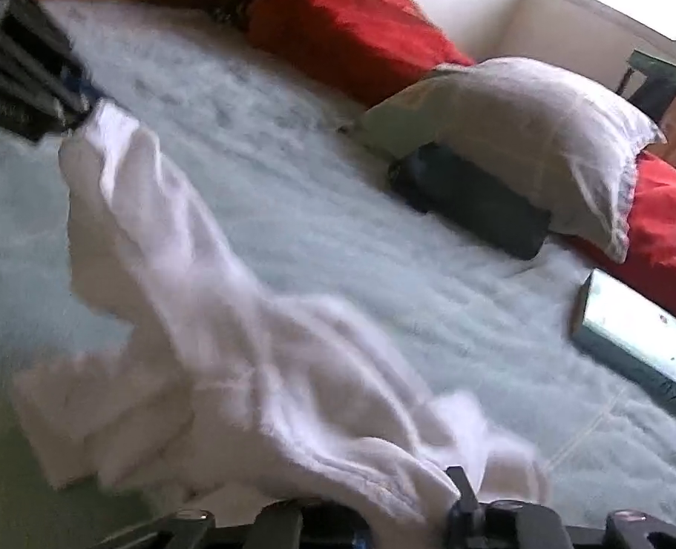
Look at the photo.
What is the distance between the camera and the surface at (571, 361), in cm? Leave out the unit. 49.0
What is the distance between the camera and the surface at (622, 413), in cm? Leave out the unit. 44.2
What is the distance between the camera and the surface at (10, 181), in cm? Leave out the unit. 40.9
